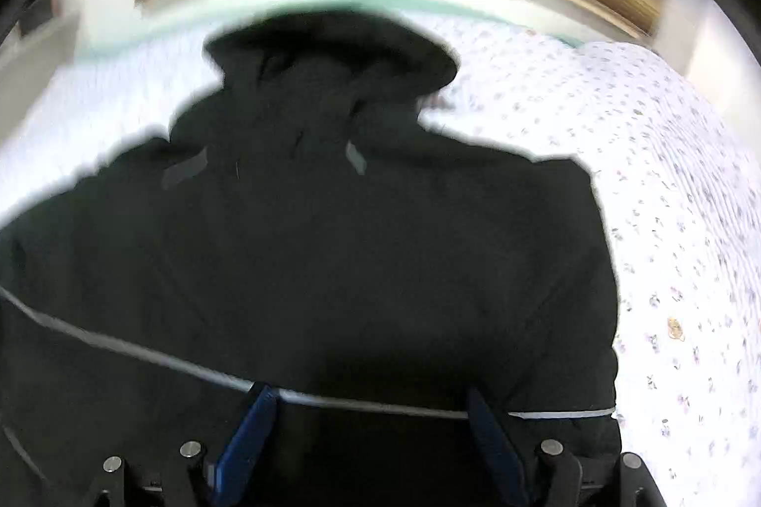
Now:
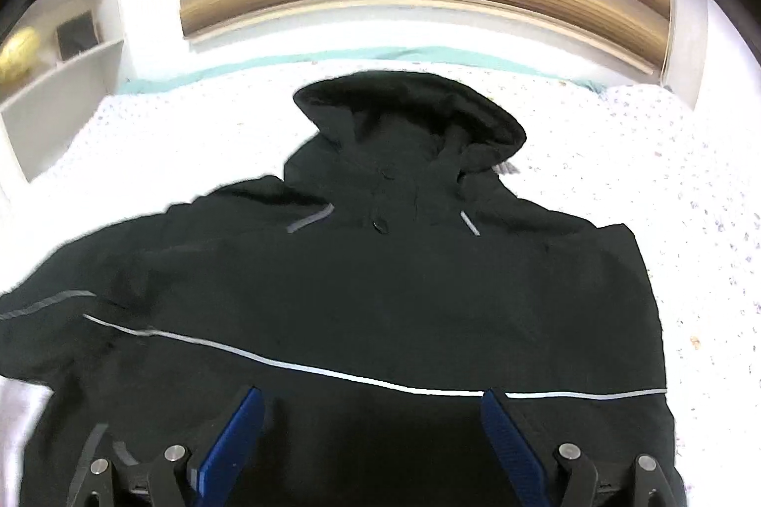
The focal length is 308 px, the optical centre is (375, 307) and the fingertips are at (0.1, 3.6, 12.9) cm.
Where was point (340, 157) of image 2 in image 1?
[232, 102]
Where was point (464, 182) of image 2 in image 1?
[361, 114]
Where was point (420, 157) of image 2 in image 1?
[322, 93]
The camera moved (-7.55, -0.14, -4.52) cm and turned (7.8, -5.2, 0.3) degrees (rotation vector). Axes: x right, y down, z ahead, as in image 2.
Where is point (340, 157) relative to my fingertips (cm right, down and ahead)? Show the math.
In image 1: (232, 102)
Lens distortion: too large to triangulate
Estimated depth ≈ 29.2 cm
Right of the camera ≈ -3.6 cm
Down from the camera ≈ -15.6 cm
Offset = (right, down, depth) - fingertips = (-3.6, -15.6, 29.2) - (0.1, 3.6, 12.9) = (-3.7, -19.2, 16.3) cm
Would closing now pinch that exact spot? no
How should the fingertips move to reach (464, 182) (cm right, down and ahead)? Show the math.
In image 1: (361, 114)
Lens distortion: too large to triangulate
Estimated depth ≈ 27.8 cm
Right of the camera ≈ 8.9 cm
Down from the camera ≈ -12.3 cm
Offset = (right, down, depth) - fingertips = (8.9, -12.3, 27.8) - (0.1, 3.6, 12.9) = (8.8, -15.9, 14.9) cm
Would closing now pinch that exact spot? no
